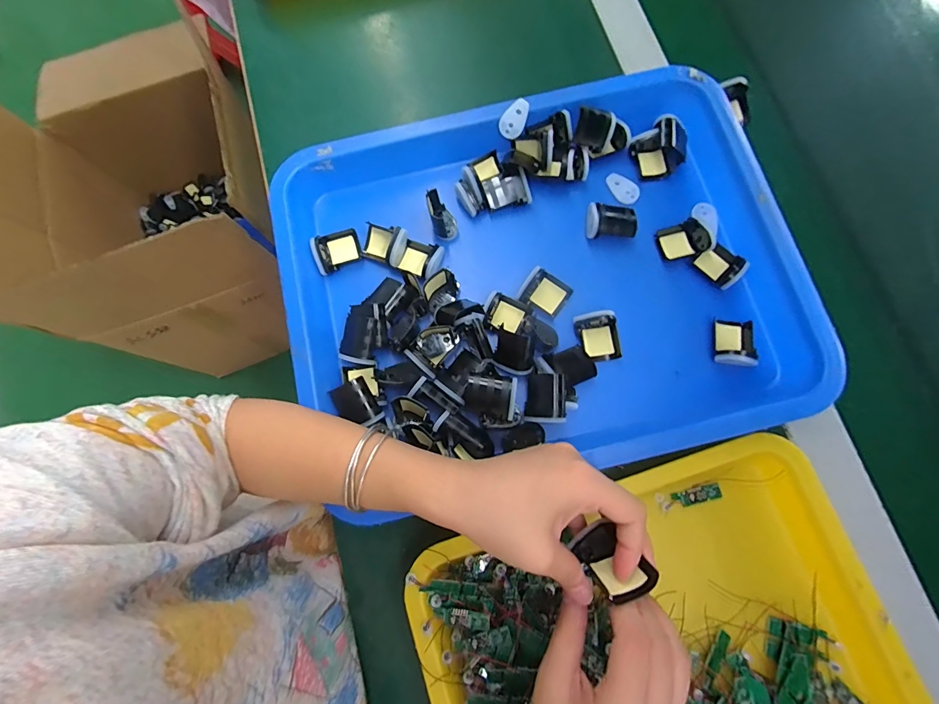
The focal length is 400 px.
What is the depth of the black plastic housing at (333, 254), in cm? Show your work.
Endpoints: (314, 258), (360, 244)
Actual size ≈ 4.5 cm
Apparent size = √((360 - 314)² + (258 - 244)²) = 48 px
Distance = focal length × actual size / apparent size = 400 × 4.5 / 48 = 37.5 cm
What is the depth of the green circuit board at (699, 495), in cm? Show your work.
Endpoints: (672, 500), (720, 488)
Actual size ≈ 4.2 cm
Apparent size = √((720 - 672)² + (500 - 488)²) = 49 px
Distance = focal length × actual size / apparent size = 400 × 4.2 / 49 = 34.3 cm
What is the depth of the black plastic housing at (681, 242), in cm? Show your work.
Endpoints: (660, 252), (709, 232)
Actual size ≈ 5.0 cm
Apparent size = √((709 - 660)² + (252 - 232)²) = 53 px
Distance = focal length × actual size / apparent size = 400 × 5.0 / 53 = 37.7 cm
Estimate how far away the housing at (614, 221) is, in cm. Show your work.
Endpoints: (585, 221), (637, 221)
Actual size ≈ 4.9 cm
Apparent size = 637 - 585 = 52 px
Distance = focal length × actual size / apparent size = 400 × 4.9 / 52 = 37.7 cm
